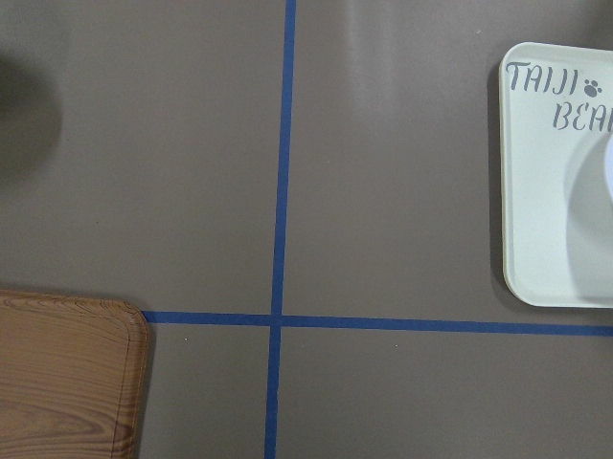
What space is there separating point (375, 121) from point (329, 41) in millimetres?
94

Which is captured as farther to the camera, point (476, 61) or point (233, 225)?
point (476, 61)

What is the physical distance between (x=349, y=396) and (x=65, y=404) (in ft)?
0.79

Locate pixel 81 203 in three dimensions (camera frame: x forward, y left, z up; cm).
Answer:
(40.0, 20.2, 2.6)

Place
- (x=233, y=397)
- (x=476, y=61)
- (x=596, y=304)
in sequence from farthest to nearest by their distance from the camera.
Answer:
(x=476, y=61)
(x=596, y=304)
(x=233, y=397)

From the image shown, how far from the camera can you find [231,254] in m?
0.41

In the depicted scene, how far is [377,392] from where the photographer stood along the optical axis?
1.336ft

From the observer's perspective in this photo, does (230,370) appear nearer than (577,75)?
Yes

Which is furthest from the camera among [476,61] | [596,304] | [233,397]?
[476,61]

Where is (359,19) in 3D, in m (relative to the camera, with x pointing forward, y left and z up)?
(0.452, -0.053, 0.216)

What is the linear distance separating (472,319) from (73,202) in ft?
1.26

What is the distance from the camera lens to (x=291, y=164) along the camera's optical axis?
16.74 inches

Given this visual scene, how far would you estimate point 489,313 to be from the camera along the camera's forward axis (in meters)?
0.43

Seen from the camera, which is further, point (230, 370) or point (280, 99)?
point (280, 99)

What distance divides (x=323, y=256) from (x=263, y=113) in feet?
0.49

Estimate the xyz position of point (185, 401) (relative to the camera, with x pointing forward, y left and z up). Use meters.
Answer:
(0.388, 0.106, -0.148)

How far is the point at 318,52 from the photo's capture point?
1.452 feet

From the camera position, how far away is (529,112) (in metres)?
0.46

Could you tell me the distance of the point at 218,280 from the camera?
1.327ft

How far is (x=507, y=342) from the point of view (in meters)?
0.42

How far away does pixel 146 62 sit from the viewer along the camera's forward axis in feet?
1.39

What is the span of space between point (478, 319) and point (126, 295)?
0.33 meters

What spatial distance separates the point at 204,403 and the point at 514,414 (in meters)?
0.29
